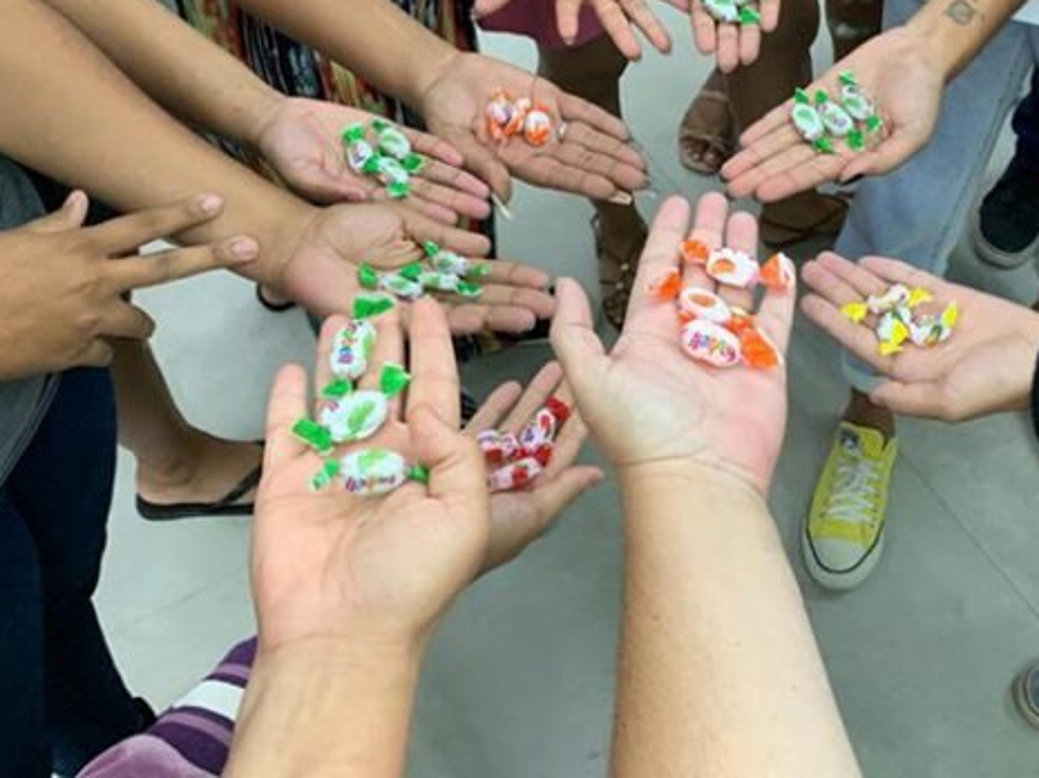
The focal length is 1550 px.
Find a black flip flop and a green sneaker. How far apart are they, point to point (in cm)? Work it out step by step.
Black flip flop: pixel (204, 508), depth ~ 199.1 cm
Green sneaker: pixel (850, 508), depth ~ 193.4 cm
Offset in the image plane ~ 82.5 cm
Depth offset = 199.1 - 193.4 = 5.7 cm
Total distance = sqrt(offset in the image plane**2 + depth offset**2) = sqrt(82.5**2 + 5.7**2) = 82.7 cm
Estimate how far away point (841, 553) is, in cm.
191.1
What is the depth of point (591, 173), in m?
1.640
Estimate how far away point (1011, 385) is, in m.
1.333
